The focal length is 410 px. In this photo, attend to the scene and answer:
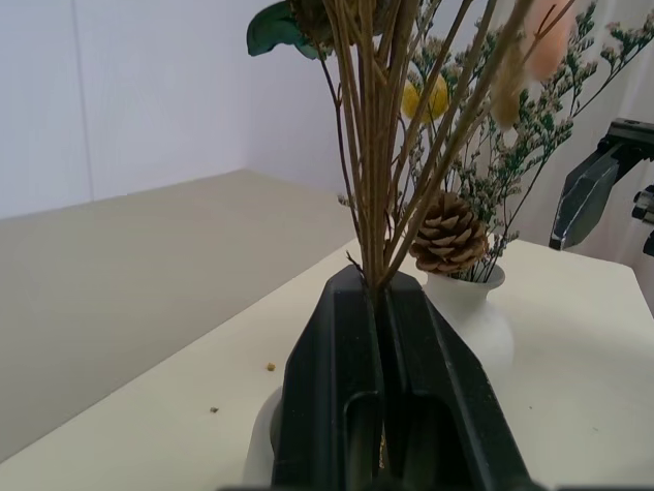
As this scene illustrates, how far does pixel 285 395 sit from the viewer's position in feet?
0.21

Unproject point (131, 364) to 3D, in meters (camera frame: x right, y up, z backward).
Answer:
(-0.157, -0.096, -0.324)

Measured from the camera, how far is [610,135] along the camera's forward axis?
20.0cm

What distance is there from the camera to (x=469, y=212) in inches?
7.69

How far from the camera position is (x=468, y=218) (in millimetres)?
195

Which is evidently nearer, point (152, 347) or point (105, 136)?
point (152, 347)

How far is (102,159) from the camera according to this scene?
620 mm

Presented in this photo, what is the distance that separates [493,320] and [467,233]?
0.07 m

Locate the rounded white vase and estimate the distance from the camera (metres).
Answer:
(468, 319), 0.228 metres

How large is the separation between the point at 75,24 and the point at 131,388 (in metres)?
0.50

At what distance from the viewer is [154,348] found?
1.132 ft

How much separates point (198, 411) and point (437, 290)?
7.47 inches

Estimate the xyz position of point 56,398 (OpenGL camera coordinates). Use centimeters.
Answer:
(-19.1, -10.8, -28.3)

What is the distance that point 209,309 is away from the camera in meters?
0.41

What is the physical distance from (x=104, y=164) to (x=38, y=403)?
0.44m

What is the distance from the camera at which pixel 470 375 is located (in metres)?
0.07

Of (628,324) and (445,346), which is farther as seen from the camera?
(628,324)

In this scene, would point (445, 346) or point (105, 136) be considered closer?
point (445, 346)
